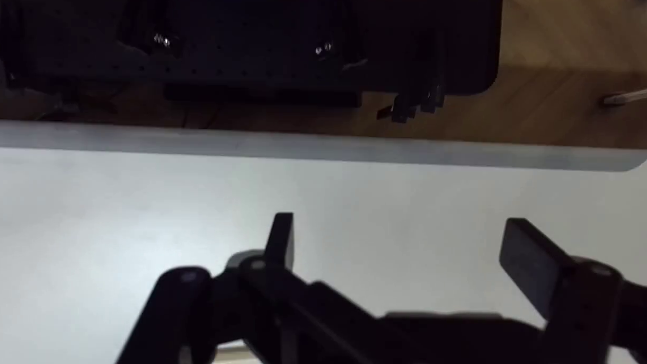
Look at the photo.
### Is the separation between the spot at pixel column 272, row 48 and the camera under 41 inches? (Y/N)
Y

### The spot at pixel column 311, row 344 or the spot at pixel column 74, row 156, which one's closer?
the spot at pixel column 311, row 344

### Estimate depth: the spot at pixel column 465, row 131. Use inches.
around 56.1 inches

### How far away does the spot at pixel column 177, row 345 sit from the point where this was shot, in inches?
around 3.3 inches

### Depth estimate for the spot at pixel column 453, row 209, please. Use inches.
around 22.0 inches

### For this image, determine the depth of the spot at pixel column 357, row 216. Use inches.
around 21.5 inches

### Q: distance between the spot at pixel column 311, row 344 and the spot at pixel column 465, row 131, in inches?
around 56.9 inches

